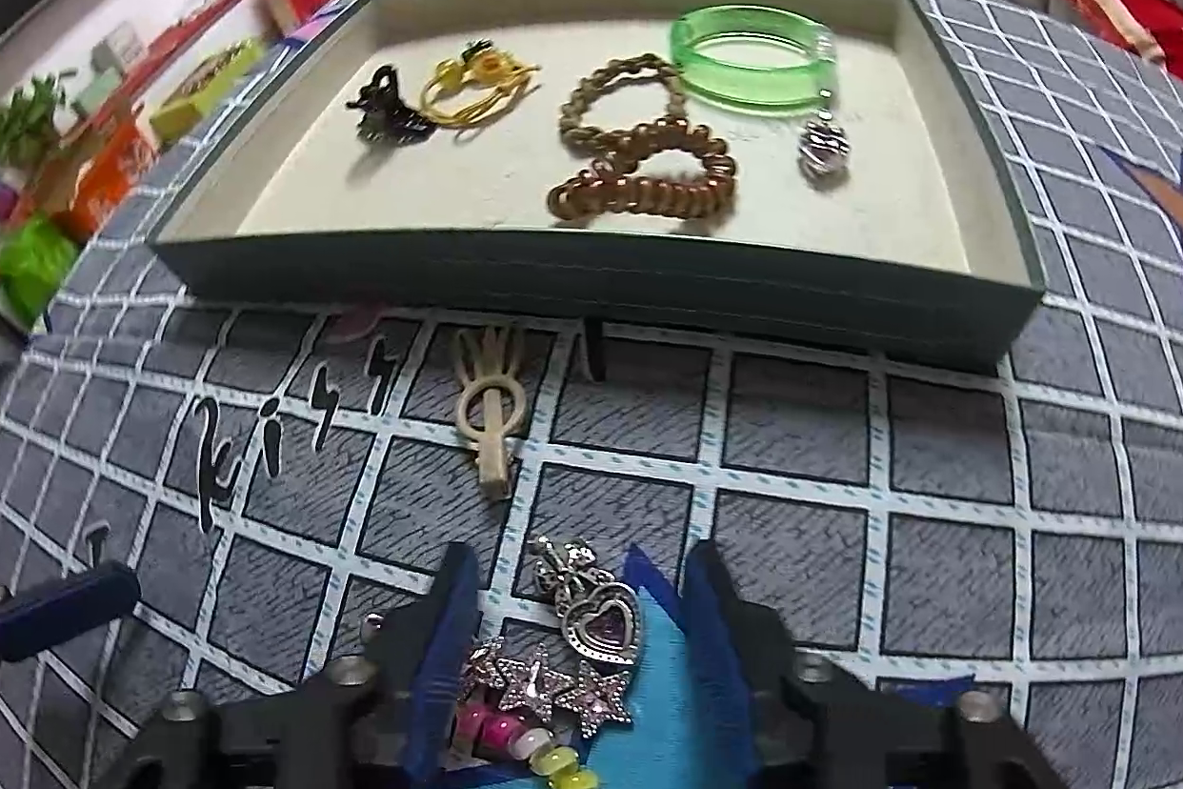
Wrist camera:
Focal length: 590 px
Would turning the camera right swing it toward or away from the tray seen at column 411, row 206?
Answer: away from
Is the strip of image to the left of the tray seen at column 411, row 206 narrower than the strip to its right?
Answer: yes
